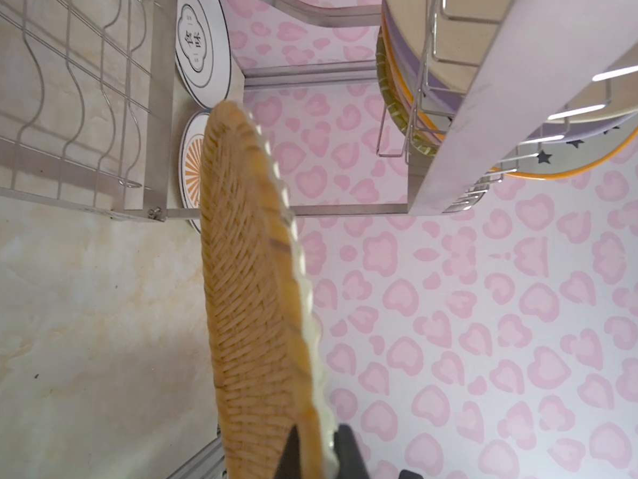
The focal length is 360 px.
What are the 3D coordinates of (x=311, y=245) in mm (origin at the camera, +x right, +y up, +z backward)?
(-17, -14, -792)

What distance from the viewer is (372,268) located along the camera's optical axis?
30.12 inches

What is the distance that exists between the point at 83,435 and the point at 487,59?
473mm

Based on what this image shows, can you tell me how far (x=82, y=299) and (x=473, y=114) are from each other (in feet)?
1.331

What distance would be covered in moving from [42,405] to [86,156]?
22.9cm

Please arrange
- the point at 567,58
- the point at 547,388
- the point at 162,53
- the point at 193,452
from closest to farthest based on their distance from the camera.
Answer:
the point at 567,58 < the point at 162,53 < the point at 193,452 < the point at 547,388

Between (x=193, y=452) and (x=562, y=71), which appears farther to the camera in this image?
(x=193, y=452)

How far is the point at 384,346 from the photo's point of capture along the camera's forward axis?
73.7cm

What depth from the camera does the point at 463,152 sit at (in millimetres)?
161

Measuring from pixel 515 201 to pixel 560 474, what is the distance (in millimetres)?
481

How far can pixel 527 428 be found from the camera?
2.214ft

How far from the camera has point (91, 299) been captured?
0.389 metres

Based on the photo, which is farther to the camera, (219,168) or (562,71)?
(219,168)

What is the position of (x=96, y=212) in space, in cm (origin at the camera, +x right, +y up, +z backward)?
(-24.2, 2.7, -39.1)

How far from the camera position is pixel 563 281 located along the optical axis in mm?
702

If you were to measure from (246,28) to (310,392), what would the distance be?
76.8cm

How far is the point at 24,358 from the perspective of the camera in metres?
0.316

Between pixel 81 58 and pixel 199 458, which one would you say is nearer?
pixel 81 58

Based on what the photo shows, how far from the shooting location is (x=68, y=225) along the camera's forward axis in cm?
35.9

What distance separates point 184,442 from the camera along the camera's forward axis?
57.6cm

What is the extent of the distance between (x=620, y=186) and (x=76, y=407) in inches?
37.05

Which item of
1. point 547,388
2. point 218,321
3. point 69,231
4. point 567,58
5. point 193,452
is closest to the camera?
point 567,58

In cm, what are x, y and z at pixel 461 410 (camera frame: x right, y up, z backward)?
(27.7, -31.0, -69.7)
